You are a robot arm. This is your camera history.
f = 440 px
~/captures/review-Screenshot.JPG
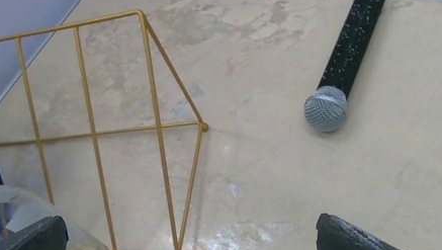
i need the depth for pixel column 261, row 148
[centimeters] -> 57.2 centimeters.
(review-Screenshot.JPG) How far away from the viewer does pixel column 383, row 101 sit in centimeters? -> 56.0 centimeters.
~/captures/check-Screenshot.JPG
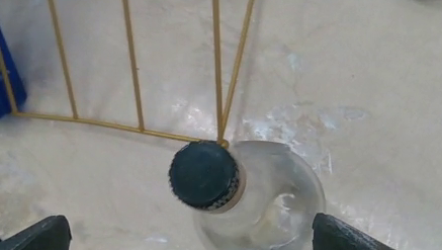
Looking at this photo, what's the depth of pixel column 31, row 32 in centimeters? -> 55.6 centimeters.
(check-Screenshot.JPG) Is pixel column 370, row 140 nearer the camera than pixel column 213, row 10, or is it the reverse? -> Pixel column 370, row 140.
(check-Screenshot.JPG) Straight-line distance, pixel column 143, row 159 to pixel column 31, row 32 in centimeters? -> 23.7 centimeters.
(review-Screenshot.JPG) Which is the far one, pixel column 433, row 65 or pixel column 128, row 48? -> Pixel column 128, row 48.
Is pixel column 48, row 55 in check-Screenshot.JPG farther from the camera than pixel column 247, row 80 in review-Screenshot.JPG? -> Nope.
